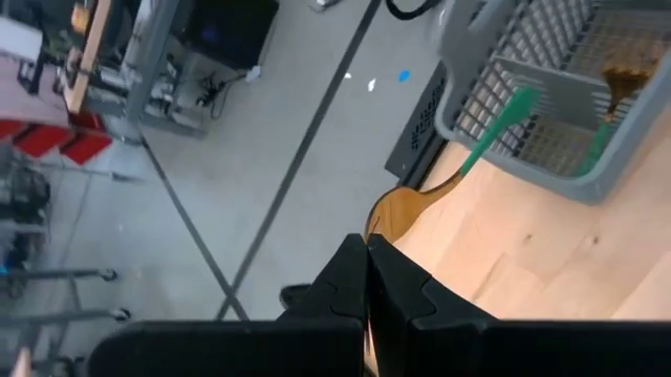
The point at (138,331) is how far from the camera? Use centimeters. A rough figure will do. 4
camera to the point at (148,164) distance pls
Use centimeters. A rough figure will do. 316
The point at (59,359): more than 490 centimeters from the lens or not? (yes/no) no
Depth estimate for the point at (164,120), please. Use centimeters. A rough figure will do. 233
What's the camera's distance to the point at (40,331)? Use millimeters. 2521
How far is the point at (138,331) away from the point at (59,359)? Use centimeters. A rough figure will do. 438
